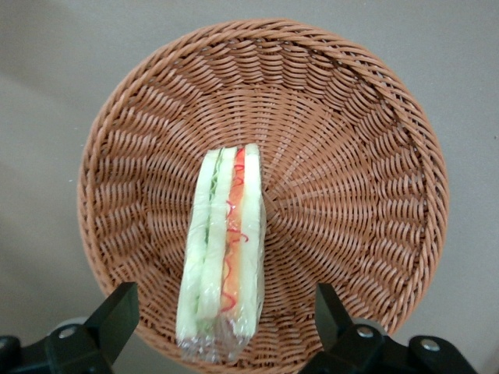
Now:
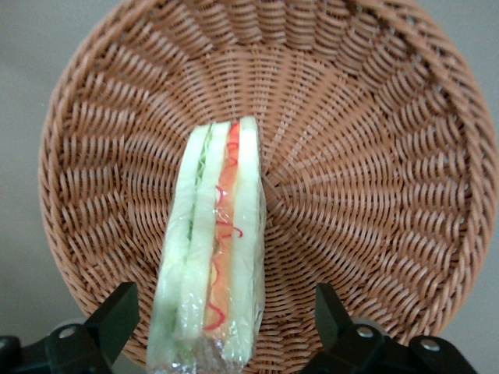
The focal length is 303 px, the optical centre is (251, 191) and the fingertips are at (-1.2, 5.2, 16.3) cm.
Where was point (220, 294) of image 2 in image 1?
[232, 285]
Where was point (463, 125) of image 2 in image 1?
[420, 155]
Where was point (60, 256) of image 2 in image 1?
[93, 257]
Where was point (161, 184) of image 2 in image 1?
[177, 197]
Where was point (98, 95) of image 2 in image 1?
[129, 124]
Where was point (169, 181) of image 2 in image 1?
[184, 195]
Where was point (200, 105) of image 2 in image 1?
[212, 132]
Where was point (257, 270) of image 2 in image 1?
[259, 269]
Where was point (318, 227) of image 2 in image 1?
[308, 234]
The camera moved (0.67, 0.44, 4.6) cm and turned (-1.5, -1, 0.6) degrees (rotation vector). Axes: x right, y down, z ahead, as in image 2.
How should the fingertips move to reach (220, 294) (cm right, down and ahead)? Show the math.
Match in image 1: (232, 285)
Lens distortion: small
With the camera's turn undone = (232, 285) rotated by (1.5, 1, -0.6) degrees = (238, 276)
Parallax in x = 238 − 220 = 18 px
Pixels from centre = 238 − 251 = -13 px
Depth = (focal length × move right − pixels from centre × move ahead) / parallax = (303 × 0.67 − (-13) × 4.6) / 18 = (203.01 − (-59.8)) / 18 = 262.81 / 18 = 14.6 cm
Right of the camera = (x − centre x) × depth / focal length = (220 − 251) × 14.6 / 303 = -1.5 cm
Down from the camera = (y − centre y) × depth / focal length = (294 − 191) × 14.6 / 303 = 5.0 cm
From the fingertips = (right, down, depth) − fingertips = (-1.5, 5.0, 14.6) − (-1.2, 5.2, 16.3) = (-0.3, -0.2, -1.7) cm
Would closing now pinch that exact spot? yes
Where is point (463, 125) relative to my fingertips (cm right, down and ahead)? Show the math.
Match in image 1: (420, 155)
Lens distortion: small
With the camera's turn undone = (420, 155) rotated by (1.5, 1, -0.6) degrees = (427, 145)
Parallax in x = 427 − 463 = -36 px
Pixels from centre = 427 − 251 = 176 px
Depth = (focal length × move right − pixels from centre × move ahead) / parallax = (303 × 0.67 − 176 × 4.6) / (-36) = (203.01 − 809.6) / (-36) = -606.59 / (-36) = 16.8 cm
Right of the camera = (x − centre x) × depth / focal length = (463 − 251) × 16.8 / 303 = 11.8 cm
Down from the camera = (y − centre y) × depth / focal length = (125 − 191) × 16.8 / 303 = -3.7 cm
From the fingertips = (right, down, depth) − fingertips = (11.8, -3.7, 16.8) − (-1.2, 5.2, 16.3) = (13.0, -8.9, 0.5) cm
Would closing now pinch that exact spot? no
